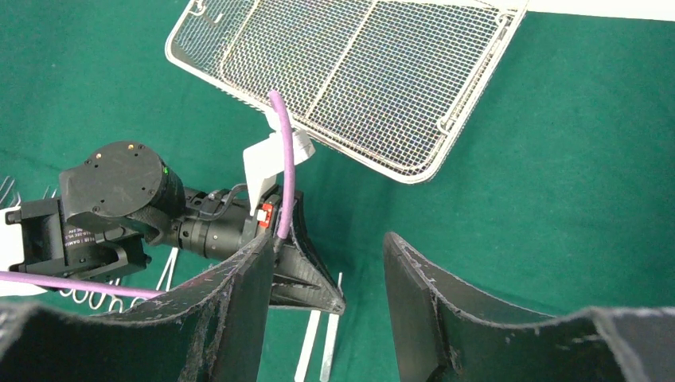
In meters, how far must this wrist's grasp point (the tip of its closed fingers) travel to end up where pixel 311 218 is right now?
0.24

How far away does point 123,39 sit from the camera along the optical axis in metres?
0.53

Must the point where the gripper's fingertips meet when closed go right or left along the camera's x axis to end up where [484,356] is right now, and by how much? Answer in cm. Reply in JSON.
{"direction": "right", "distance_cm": 2.6}

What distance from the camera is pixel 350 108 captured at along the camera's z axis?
15.76 inches

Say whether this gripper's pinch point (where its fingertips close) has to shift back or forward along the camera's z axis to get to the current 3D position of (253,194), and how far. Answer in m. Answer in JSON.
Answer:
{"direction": "forward", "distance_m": 0.127}

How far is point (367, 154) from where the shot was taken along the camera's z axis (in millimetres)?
381

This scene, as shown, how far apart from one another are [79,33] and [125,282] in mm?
423

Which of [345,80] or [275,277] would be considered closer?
[275,277]

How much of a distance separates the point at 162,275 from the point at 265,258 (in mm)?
360

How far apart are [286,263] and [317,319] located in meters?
0.10

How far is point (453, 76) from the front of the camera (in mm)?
373

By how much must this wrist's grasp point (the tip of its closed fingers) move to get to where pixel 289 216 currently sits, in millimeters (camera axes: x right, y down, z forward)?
(-35, -2, 128)

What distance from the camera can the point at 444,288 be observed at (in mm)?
86

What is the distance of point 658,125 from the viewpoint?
0.31m

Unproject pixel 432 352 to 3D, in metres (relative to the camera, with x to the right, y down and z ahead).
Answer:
(0.021, 0.036, 0.076)

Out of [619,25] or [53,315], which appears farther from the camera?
[619,25]

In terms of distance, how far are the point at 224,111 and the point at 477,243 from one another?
0.34m

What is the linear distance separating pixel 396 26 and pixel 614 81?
23.2 cm

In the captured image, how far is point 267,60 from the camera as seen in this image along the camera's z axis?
1.463 ft

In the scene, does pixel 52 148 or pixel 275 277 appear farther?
pixel 52 148

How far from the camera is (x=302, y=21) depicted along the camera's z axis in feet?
1.45

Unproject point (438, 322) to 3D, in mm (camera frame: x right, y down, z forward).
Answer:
(21, 27, 73)

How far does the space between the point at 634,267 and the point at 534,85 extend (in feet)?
0.63

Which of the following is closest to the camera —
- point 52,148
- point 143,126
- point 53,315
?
point 53,315

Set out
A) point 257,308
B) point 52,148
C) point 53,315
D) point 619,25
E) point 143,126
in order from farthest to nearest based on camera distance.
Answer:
1. point 52,148
2. point 143,126
3. point 619,25
4. point 257,308
5. point 53,315

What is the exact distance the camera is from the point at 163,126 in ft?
1.54

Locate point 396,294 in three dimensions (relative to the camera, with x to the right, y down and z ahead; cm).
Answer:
(2.0, 3.5, 11.9)
